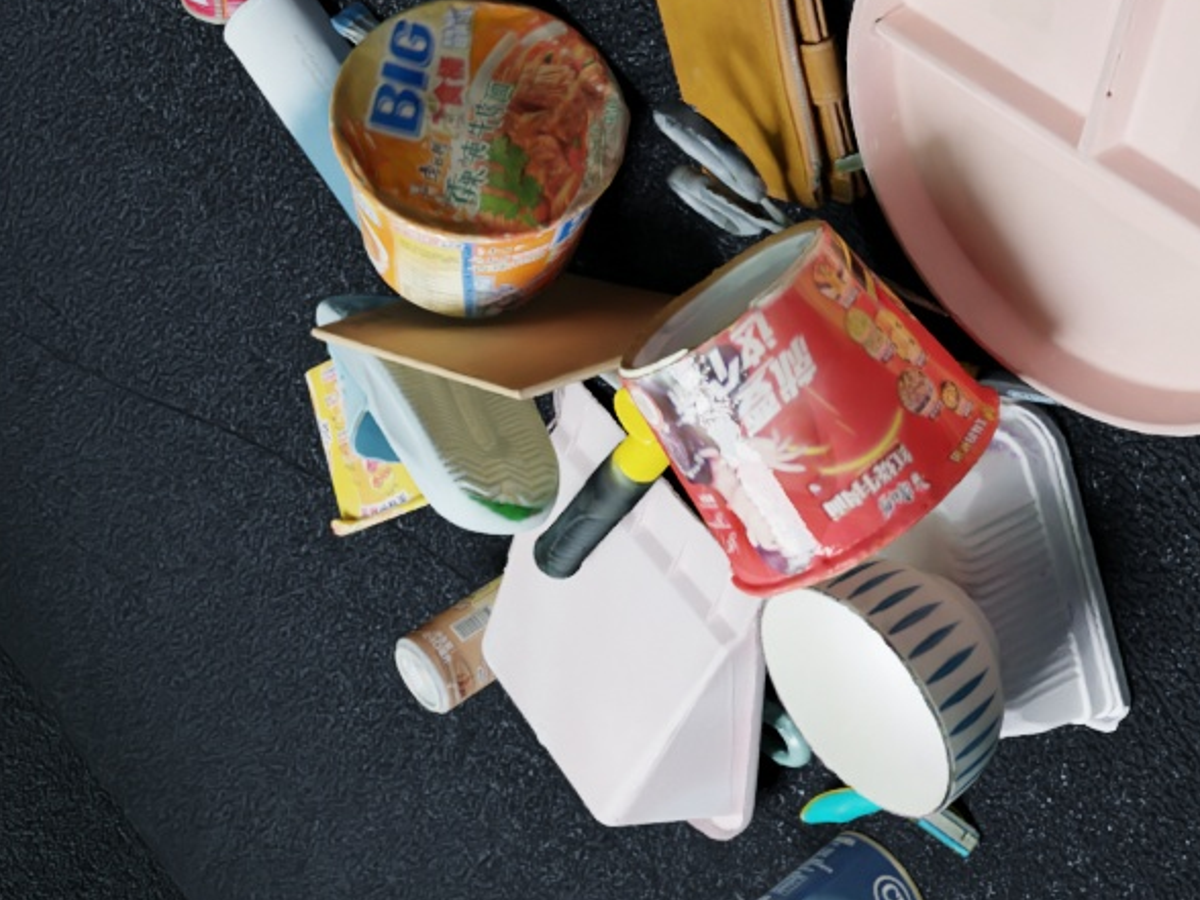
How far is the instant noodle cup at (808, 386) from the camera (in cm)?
78.5
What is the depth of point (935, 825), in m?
1.045
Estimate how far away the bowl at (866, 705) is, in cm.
82.2
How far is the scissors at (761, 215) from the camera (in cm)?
84.2
